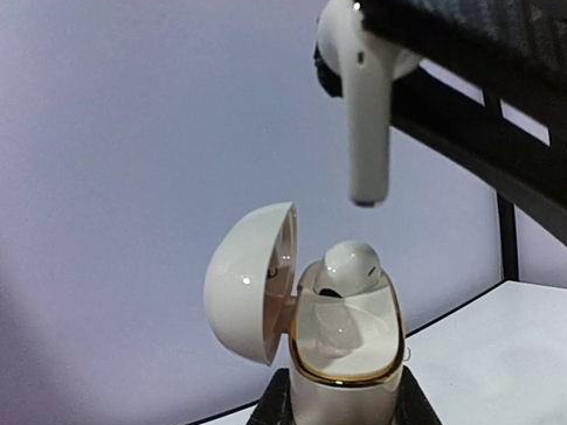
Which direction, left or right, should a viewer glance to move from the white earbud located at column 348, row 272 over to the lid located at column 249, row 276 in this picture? left
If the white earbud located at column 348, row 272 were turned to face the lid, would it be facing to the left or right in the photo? left
